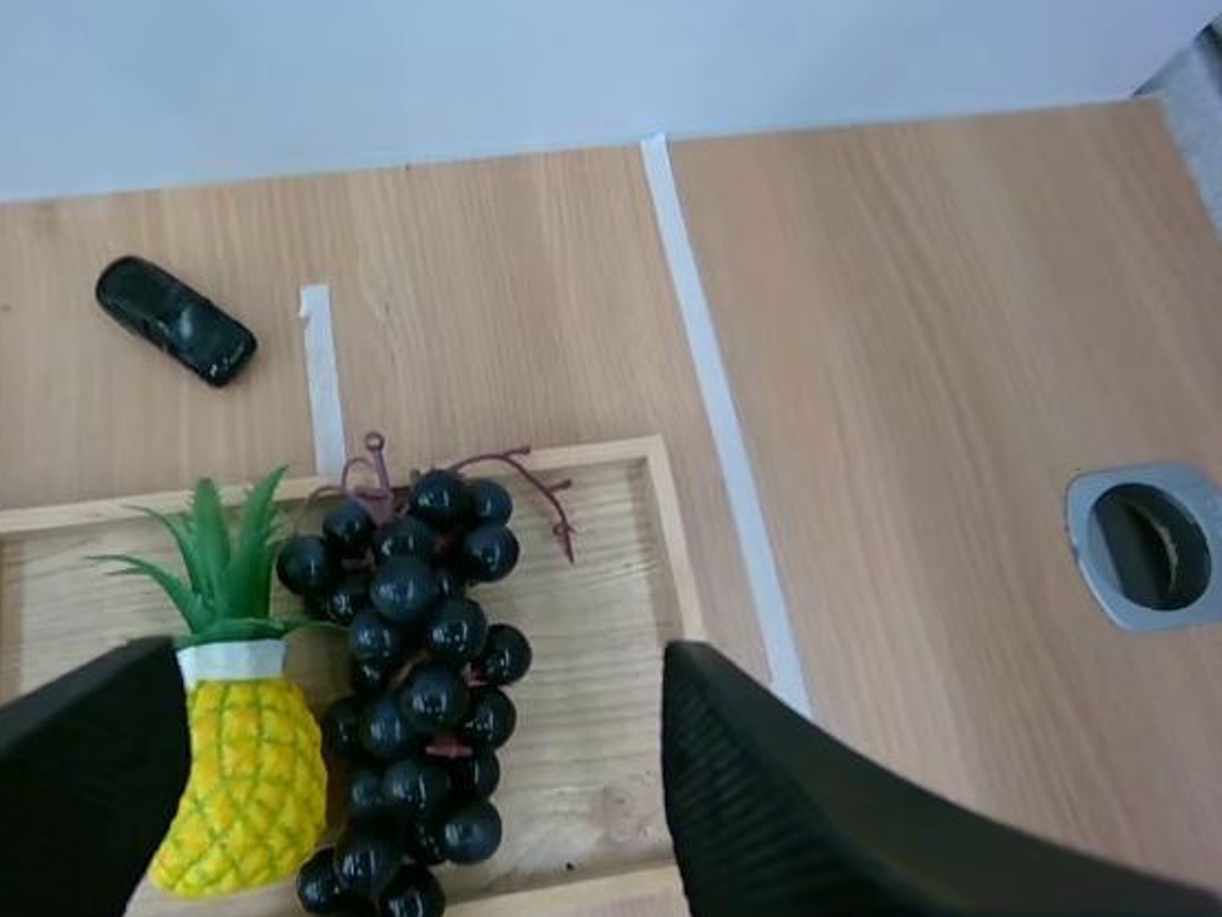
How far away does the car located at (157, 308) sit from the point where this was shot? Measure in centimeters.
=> Approx. 34.2 cm.
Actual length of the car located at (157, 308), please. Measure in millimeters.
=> Approx. 68 mm.
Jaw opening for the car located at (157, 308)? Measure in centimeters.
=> Approx. 2.6 cm.
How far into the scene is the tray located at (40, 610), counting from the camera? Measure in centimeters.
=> Approx. 31.4 cm.
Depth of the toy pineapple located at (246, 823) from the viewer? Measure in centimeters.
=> Approx. 24.8 cm.
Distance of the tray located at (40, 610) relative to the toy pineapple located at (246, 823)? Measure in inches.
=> Approx. 5.0 in.
